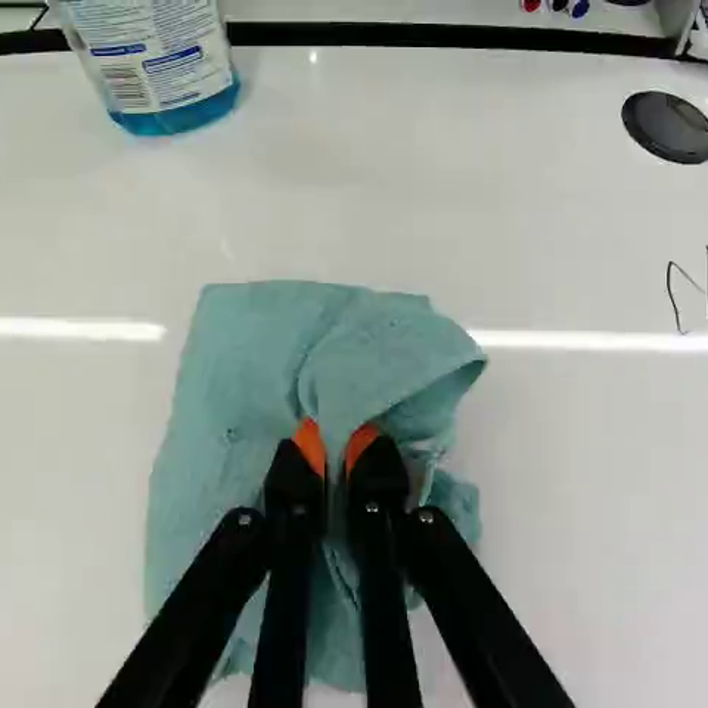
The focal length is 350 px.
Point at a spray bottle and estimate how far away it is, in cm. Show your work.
Pixel: (164, 59)
Edge pixels: (86, 68), (233, 68)
Span in the image = 233 - 86 = 147 px
True span ≈ 10.5 cm
Depth = focal length × true span / span in the image = 350 × 10.5 / 147 = 25.0 cm
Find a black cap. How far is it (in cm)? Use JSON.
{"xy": [670, 130], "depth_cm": 30.8}
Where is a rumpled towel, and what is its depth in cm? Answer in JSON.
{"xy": [221, 428], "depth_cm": 17.9}
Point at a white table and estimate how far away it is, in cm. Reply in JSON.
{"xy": [24, 471], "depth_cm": 21.2}
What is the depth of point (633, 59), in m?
0.34
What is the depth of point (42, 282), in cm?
25.2
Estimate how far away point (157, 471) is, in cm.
17.9
